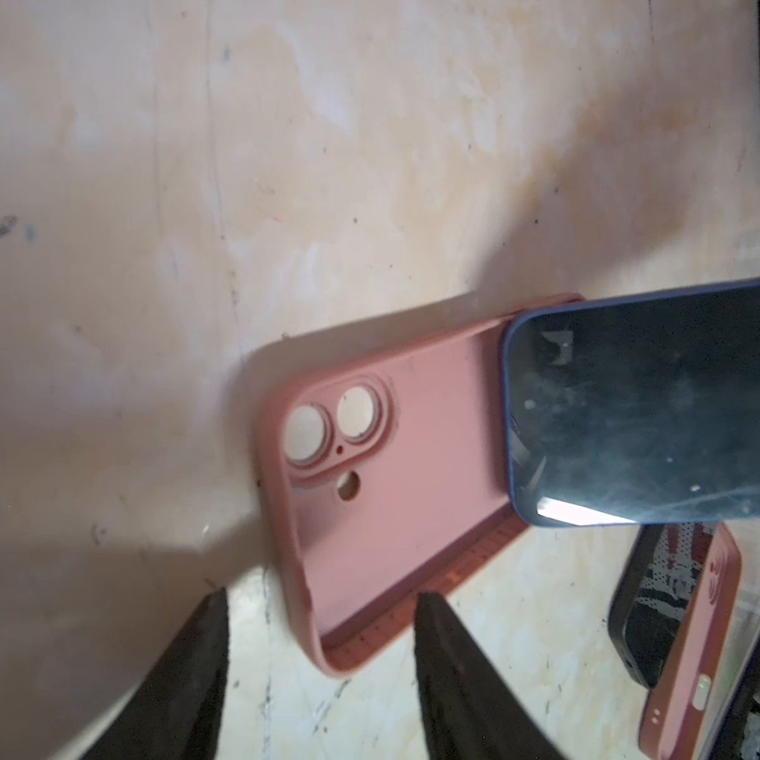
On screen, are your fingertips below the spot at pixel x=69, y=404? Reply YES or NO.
YES
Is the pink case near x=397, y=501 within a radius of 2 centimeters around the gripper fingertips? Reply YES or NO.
NO
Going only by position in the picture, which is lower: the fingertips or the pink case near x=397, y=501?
the fingertips
